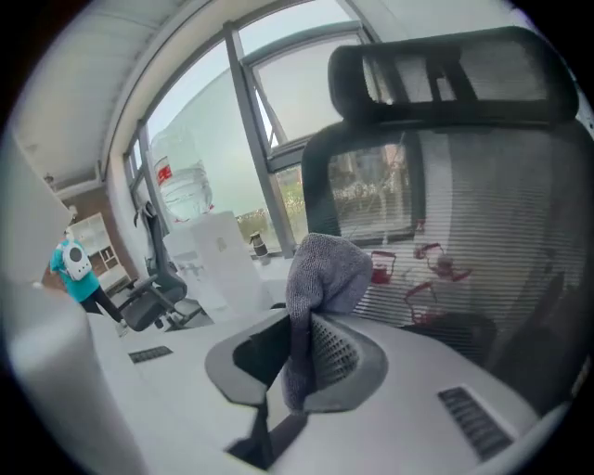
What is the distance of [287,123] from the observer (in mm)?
894

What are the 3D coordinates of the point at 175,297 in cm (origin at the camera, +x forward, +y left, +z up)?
(87.2, 101.2, -48.0)

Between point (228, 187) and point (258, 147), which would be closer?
point (258, 147)

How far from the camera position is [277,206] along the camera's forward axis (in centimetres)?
97.0

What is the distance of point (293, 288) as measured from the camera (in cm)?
9.7

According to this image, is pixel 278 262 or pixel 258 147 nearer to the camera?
pixel 258 147

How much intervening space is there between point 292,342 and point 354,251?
86 millimetres

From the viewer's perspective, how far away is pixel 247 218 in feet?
3.848

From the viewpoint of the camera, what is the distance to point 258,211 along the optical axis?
3.679 feet

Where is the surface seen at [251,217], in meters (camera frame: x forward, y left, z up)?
(1.161, 0.424, 0.177)

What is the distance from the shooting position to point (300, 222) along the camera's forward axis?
1093 mm

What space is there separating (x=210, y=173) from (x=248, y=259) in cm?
89.9

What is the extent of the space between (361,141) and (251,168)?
1.009 meters

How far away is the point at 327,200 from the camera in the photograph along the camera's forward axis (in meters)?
0.222

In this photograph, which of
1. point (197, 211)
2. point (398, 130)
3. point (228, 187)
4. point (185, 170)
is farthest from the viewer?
point (228, 187)

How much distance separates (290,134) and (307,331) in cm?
120.5

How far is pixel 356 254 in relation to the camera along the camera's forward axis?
0.102 meters

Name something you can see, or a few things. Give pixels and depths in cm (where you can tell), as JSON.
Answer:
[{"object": "headrest", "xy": [445, 67]}, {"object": "grey cloth", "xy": [320, 269], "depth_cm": 9.6}]
